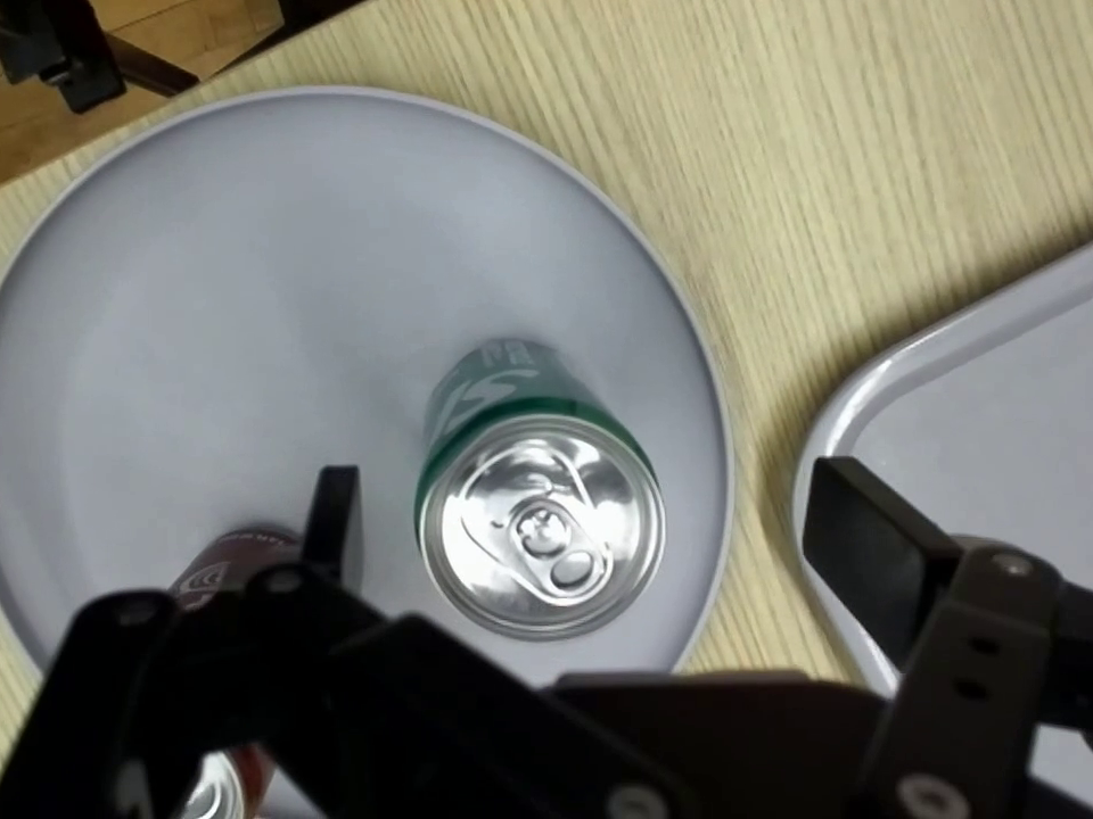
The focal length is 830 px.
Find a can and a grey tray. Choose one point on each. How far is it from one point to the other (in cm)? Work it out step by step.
Can: at (540, 504), depth ≈ 18.3 cm
Grey tray: at (991, 416), depth ≈ 27.2 cm
Gap across the image ≈ 16.0 cm
Depth gap = 27.2 - 18.3 = 8.9 cm
Distance = sqrt(gap across the image^2 + depth gap^2) = sqrt(16.0^2 + 8.9^2) = 18.3 cm
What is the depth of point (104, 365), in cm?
29.1
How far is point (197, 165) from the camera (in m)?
0.27
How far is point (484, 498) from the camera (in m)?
0.18
